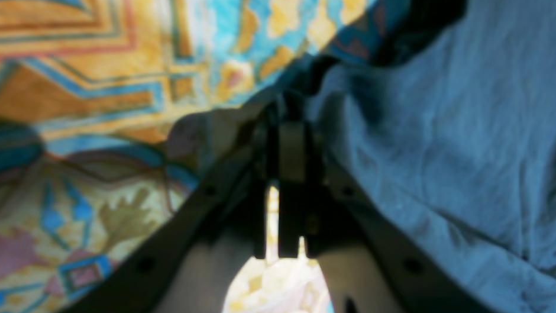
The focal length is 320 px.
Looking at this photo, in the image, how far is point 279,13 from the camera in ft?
0.35

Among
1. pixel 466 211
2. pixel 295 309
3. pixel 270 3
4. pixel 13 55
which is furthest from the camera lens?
pixel 466 211

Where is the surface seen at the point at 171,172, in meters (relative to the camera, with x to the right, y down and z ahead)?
(-0.034, 0.005, 0.103)

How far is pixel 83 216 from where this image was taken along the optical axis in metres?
0.09

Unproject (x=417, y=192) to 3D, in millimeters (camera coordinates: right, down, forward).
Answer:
(72, 18, 163)

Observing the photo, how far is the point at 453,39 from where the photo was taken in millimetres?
135

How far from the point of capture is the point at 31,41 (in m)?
0.08

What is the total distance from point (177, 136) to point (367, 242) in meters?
0.07

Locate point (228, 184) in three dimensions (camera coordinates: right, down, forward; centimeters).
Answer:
(-1.3, 0.7, 8.4)

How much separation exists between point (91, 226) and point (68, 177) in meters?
0.02

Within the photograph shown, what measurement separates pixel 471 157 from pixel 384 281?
0.468 ft

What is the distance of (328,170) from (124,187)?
61 mm

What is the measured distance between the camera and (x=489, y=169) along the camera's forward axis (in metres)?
0.19

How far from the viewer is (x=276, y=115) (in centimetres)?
10.9

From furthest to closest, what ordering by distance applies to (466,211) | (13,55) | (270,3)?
(466,211)
(270,3)
(13,55)

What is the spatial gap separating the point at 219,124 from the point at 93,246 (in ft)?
0.17

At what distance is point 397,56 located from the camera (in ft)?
0.42

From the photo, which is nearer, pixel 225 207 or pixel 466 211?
pixel 225 207

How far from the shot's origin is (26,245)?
8.8 centimetres

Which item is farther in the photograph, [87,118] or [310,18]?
[310,18]

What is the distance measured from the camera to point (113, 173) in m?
0.09

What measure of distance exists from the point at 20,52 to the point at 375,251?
0.09 metres
